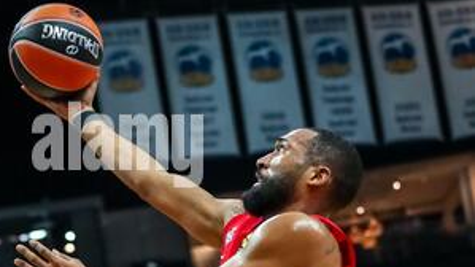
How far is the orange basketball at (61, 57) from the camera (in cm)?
641.4
